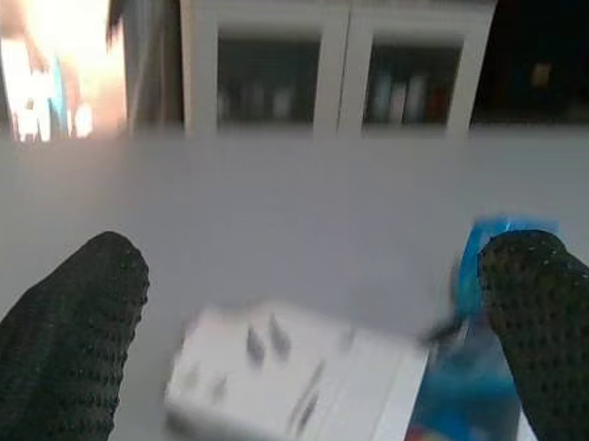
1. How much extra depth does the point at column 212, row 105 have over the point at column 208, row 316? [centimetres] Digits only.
93.3
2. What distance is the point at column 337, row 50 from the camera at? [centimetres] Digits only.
125.9
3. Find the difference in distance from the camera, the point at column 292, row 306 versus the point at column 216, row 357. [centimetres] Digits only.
9.3
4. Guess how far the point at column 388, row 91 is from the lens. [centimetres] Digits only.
134.9
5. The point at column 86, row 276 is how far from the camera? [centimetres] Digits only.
8.0
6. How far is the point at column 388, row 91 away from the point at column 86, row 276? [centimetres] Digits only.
133.8
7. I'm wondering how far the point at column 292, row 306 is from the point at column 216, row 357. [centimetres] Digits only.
10.1
